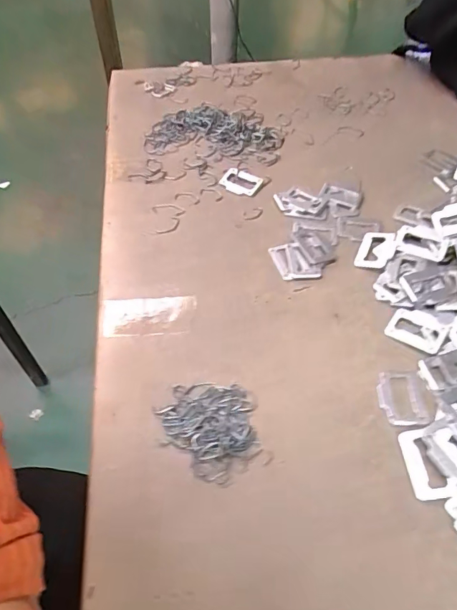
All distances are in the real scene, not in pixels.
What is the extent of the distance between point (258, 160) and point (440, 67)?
0.53 m

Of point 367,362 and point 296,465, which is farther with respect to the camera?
point 367,362

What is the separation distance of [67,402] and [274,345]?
3.414 feet

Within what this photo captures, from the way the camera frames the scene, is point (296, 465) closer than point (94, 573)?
No

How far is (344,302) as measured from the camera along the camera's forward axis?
447 mm

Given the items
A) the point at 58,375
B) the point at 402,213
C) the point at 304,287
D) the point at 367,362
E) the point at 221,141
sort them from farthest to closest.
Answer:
the point at 58,375
the point at 221,141
the point at 402,213
the point at 304,287
the point at 367,362

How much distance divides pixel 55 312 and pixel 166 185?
1.04 m

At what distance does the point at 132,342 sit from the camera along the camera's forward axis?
16.10 inches

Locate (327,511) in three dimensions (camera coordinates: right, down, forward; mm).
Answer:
(74, 154, 323)

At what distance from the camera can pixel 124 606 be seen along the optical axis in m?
0.28

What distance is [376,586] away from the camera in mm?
294

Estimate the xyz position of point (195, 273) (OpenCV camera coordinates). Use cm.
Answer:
(-3.6, -3.4, 47.4)

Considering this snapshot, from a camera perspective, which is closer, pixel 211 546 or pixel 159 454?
pixel 211 546

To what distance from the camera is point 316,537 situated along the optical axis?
31.2 cm

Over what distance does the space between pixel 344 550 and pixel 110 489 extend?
0.582 feet

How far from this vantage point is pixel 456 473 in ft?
1.08

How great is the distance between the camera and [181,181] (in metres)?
0.57

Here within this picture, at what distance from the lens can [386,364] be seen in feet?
1.32

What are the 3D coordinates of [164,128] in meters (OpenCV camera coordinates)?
(-0.094, -0.257, 0.636)

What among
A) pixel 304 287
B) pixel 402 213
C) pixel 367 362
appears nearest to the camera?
pixel 367 362

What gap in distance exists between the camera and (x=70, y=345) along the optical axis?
55.33 inches

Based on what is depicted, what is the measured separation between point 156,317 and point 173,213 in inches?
6.26

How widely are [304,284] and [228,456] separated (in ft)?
0.66
